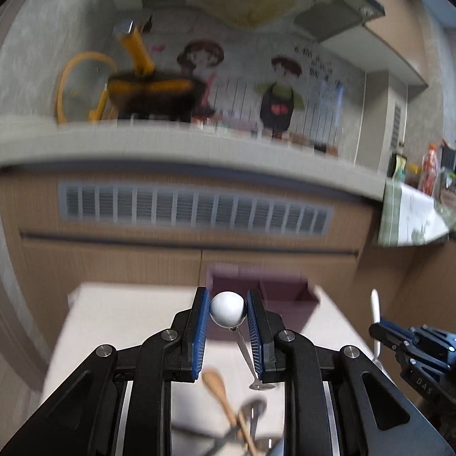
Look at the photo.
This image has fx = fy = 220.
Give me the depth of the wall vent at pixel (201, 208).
15.6 in
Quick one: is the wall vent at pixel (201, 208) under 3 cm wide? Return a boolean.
False
